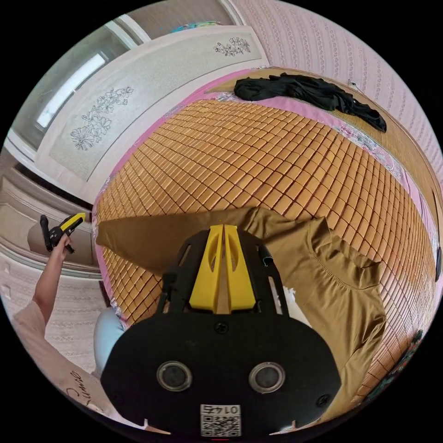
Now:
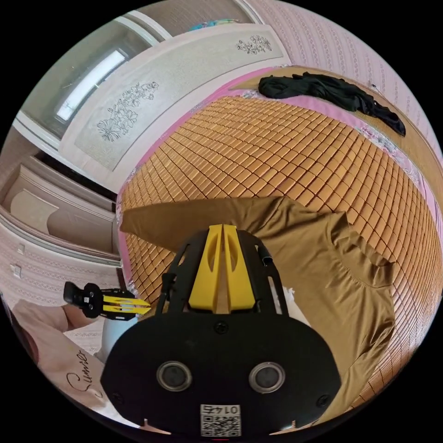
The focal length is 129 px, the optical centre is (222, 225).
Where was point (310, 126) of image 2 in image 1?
[286, 128]
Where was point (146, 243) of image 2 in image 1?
[122, 259]
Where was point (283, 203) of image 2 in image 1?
[258, 214]
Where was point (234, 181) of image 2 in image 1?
[208, 189]
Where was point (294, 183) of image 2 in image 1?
[271, 189]
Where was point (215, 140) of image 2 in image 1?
[189, 146]
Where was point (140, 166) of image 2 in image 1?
[113, 175]
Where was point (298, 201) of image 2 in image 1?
[276, 210]
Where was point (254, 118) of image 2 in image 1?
[229, 121]
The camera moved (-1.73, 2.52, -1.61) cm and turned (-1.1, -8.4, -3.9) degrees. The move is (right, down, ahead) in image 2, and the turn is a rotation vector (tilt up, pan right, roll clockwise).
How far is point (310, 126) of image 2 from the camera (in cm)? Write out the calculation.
Match in image 1: (286, 128)
Lens distortion: too large to triangulate
Estimated depth: about 32.9 cm
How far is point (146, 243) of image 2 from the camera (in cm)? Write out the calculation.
Match in image 1: (122, 259)
Lens distortion: too large to triangulate
Estimated depth: about 48.0 cm
